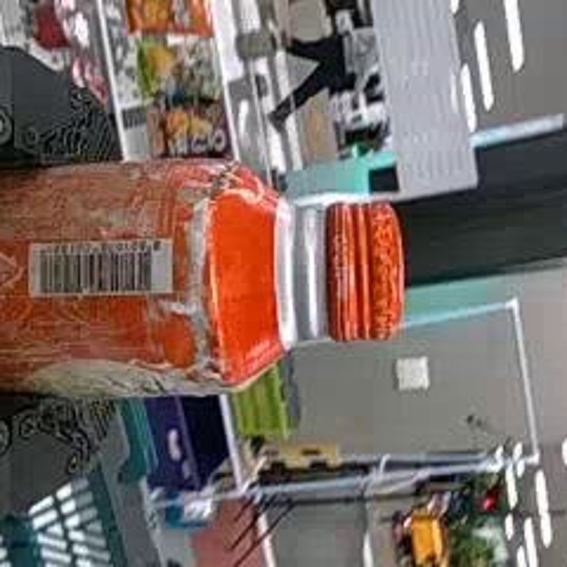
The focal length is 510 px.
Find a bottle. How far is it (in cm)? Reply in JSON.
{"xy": [107, 279], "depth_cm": 12.1}
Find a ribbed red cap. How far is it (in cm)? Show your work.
Location: (365, 230)
Edge pixels: (365, 204), (365, 339)
Size in pixels = 339 - 204 = 135 px
Actual size ≈ 3.6 cm
Depth = focal length * actual size / size in pixels = 510 * 3.6 / 135 = 13.6 cm
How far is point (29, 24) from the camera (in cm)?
129.0
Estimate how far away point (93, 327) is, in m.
0.123
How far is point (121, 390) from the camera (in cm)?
13.6
